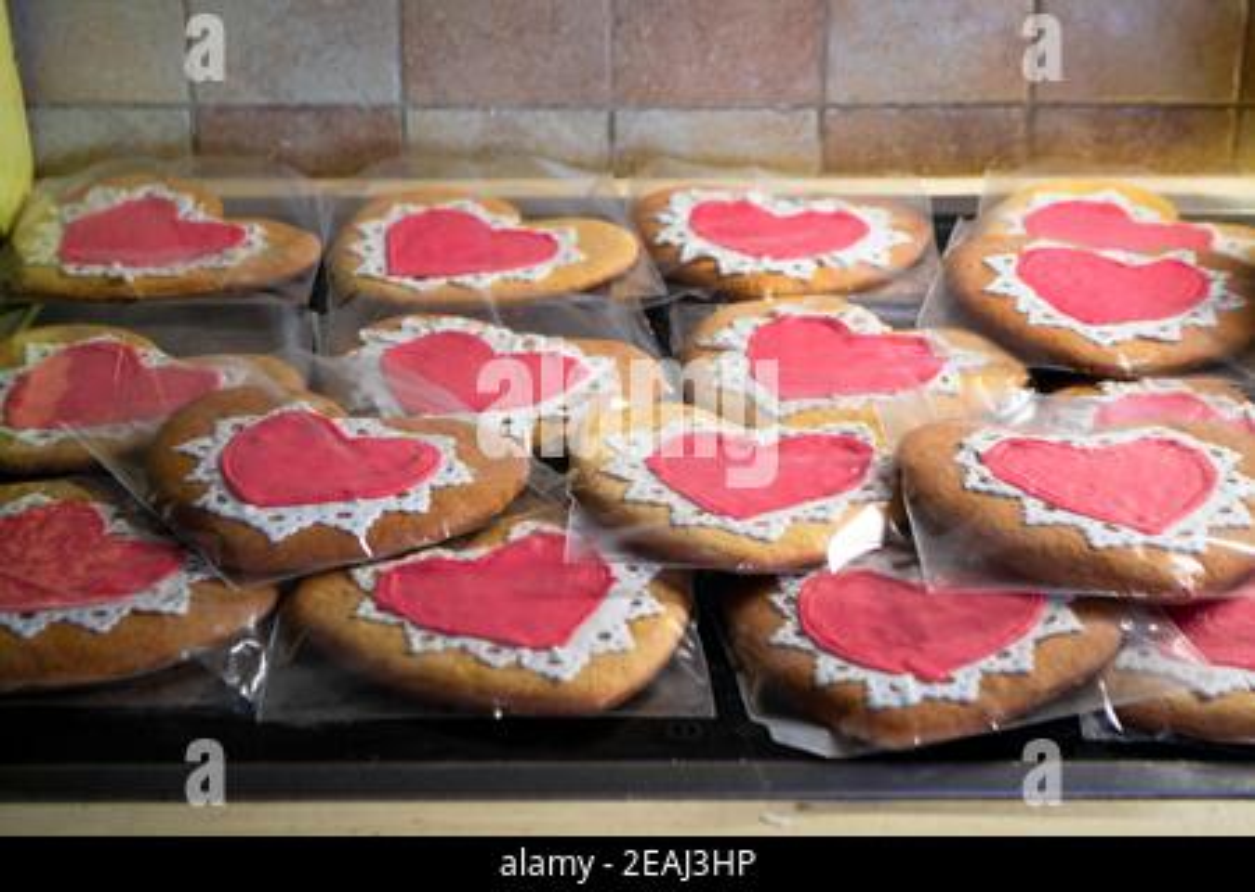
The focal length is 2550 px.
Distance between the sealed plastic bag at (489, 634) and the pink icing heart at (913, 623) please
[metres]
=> ~0.148m
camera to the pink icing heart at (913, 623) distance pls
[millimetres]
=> Close to 890mm.
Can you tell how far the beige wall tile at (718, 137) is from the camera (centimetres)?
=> Looks like 127.5cm.
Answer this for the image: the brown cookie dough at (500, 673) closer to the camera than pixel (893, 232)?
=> yes
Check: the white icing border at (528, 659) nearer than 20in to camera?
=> no
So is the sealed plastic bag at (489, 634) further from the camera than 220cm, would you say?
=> no
